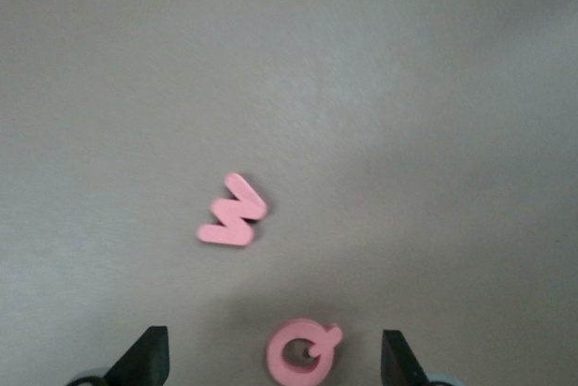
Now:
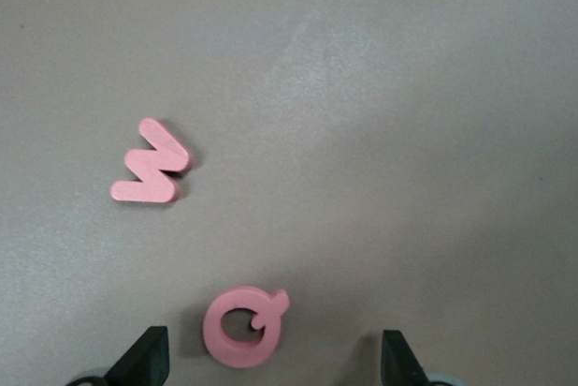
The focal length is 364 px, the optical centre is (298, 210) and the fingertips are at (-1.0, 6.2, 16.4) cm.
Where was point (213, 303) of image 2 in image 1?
[277, 332]
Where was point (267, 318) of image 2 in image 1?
[323, 348]
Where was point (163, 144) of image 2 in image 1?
[245, 196]
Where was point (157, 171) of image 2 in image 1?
[238, 218]
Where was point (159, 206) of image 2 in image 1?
[238, 248]
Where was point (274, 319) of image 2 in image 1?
[328, 349]
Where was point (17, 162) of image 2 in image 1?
[123, 206]
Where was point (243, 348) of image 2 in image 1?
[301, 372]
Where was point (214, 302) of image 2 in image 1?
[278, 331]
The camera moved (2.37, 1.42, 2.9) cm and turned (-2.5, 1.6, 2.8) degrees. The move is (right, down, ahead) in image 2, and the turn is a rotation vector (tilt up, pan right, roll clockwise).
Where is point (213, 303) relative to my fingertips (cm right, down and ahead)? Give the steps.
Match in image 1: (277, 332)
Lens distortion: small
With the camera's turn undone = (277, 332) rotated by (2.5, -1.6, -2.8) degrees = (273, 316)
Disparity in x = 273 − 213 = 60 px
Pixels from centre = 273 − 298 = -25 px
Depth = (focal length × move right − pixels from centre × move ahead) / disparity = (364 × 2.37 − (-25) × 2.9) / 60 = (862.68 − (-72.5)) / 60 = 935.18 / 60 = 15.6 cm
Right of the camera = (x − centre x) × depth / focal length = (213 − 298) × 15.6 / 364 = -3.6 cm
Down from the camera = (y − centre y) × depth / focal length = (303 − 210) × 15.6 / 364 = 4.0 cm
From the fingertips = (right, down, depth) − fingertips = (-3.6, 4.0, 15.6) − (-1.0, 6.2, 16.4) = (-2.6, -2.2, -0.8) cm
Between the fingers? no
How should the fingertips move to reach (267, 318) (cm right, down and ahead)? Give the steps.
Match in image 1: (323, 348)
Lens distortion: small
With the camera's turn undone = (323, 348) rotated by (2.5, -1.6, -2.8) degrees = (319, 329)
Disparity in x = 319 − 267 = 52 px
Pixels from centre = 319 − 298 = 21 px
Depth = (focal length × move right − pixels from centre × move ahead) / disparity = (364 × 2.37 − 21 × 2.9) / 52 = (862.68 − 60.9) / 52 = 801.78 / 52 = 15.4 cm
Right of the camera = (x − centre x) × depth / focal length = (267 − 298) × 15.4 / 364 = -1.3 cm
Down from the camera = (y − centre y) × depth / focal length = (318 − 210) × 15.4 / 364 = 4.6 cm
From the fingertips = (right, down, depth) − fingertips = (-1.3, 4.6, 15.4) − (-1.0, 6.2, 16.4) = (-0.3, -1.6, -1.0) cm
Between the fingers? maybe
